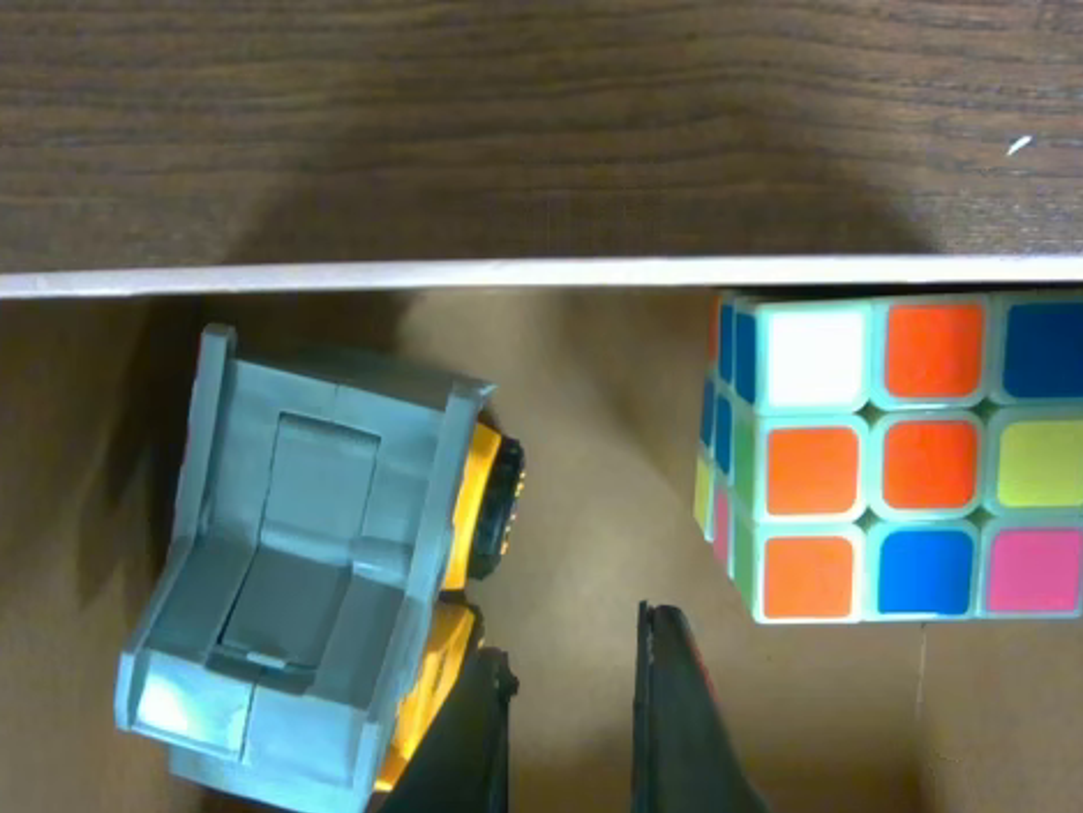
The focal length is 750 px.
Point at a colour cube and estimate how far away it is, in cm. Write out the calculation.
Location: (901, 412)
Edge pixels: (901, 296), (905, 617)
Size in the image = sqrt((905 - 901)^2 + (617 - 296)^2) = 321 px
Physical size ≈ 5.7 cm
Distance from the camera = focal length * physical size / size in the image = 750 * 5.7 / 321 = 13.3 cm
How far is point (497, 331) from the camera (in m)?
0.185
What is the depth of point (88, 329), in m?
0.138
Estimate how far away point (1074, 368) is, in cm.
12.5
